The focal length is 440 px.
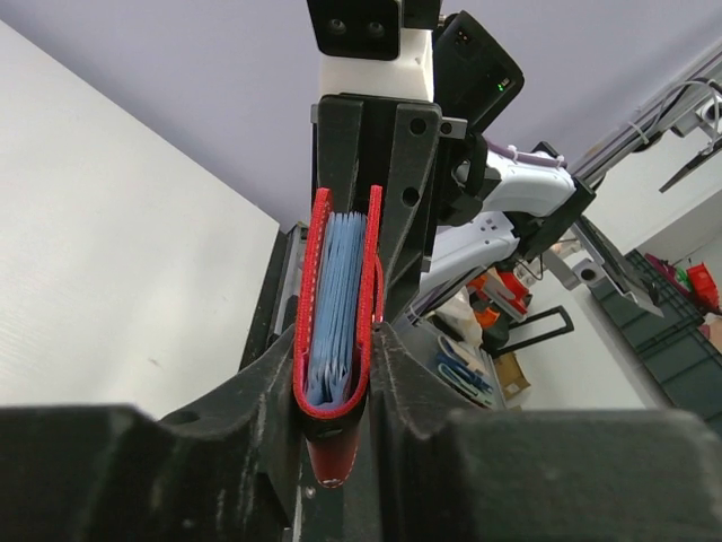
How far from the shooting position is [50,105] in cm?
55.7

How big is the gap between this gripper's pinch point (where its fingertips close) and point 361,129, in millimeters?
115

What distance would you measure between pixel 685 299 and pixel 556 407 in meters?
0.832

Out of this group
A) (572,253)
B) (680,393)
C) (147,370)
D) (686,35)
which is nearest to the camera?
(147,370)

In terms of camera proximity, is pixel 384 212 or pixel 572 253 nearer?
pixel 384 212

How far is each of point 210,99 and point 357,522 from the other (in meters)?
0.632

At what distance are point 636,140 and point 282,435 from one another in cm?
79.0

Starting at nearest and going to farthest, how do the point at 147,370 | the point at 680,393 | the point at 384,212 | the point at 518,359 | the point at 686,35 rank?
the point at 384,212, the point at 147,370, the point at 686,35, the point at 680,393, the point at 518,359

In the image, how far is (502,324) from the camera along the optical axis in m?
1.826

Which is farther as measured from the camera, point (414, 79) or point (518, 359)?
point (518, 359)

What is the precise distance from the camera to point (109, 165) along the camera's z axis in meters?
0.565

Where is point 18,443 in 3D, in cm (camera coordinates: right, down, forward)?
(-2.5, 1.2, 3.1)

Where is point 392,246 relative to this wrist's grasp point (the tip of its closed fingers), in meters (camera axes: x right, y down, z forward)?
(0.019, -0.032, 0.055)

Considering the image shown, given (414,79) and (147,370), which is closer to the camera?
(414,79)

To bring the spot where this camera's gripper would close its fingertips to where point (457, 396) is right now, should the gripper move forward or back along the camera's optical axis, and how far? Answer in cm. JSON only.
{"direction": "back", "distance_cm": 6.6}

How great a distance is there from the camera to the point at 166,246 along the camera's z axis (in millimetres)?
543

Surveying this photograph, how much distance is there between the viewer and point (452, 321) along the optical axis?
3.149 ft

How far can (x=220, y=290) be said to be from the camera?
564mm

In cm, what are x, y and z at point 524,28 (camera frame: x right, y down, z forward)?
(23.4, -36.3, 64.1)

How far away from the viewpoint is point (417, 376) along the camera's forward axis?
0.304 ft

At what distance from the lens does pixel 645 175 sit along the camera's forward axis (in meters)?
2.264

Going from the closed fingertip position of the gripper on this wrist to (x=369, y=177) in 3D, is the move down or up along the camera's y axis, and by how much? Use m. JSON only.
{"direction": "up", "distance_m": 0.070}

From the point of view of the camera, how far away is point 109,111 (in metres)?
0.640

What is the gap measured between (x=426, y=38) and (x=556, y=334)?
1.849 meters

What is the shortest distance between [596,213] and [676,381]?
918mm

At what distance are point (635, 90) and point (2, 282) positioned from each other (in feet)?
2.833

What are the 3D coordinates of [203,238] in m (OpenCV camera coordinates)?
(-0.220, -0.052, 0.606)
